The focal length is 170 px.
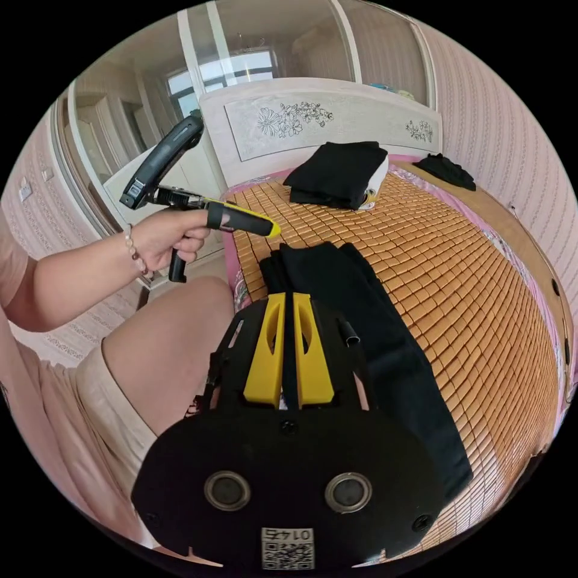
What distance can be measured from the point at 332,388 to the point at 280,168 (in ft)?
3.68

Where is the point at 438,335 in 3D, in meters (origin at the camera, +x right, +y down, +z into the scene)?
(0.286, 0.077, 0.247)

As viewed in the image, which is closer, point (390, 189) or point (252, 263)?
point (252, 263)

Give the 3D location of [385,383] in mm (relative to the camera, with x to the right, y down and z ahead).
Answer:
(138, 128, 204)

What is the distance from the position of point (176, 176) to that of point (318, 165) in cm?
94.6

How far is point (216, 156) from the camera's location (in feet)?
2.55

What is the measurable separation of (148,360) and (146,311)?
0.348ft

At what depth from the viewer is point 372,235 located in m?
0.42

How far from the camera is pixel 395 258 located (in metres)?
0.36

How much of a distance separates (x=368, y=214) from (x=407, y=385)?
49.5 centimetres

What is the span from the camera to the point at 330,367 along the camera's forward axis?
0.07 meters

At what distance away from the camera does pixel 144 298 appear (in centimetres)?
124.1

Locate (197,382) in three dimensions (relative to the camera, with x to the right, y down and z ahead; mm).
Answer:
(-180, 166, 272)

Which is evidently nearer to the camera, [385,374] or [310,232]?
[385,374]

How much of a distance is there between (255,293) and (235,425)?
1.082 ft

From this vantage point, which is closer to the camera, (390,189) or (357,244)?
(357,244)

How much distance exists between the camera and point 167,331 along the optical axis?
254 mm

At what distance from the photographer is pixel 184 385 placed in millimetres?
245

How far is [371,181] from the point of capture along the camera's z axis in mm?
433

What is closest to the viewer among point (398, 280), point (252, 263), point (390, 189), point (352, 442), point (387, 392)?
point (352, 442)

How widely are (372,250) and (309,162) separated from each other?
422 mm

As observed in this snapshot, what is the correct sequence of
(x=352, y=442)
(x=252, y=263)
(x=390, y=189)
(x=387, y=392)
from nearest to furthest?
(x=352, y=442), (x=387, y=392), (x=252, y=263), (x=390, y=189)

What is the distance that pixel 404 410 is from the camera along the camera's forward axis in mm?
175
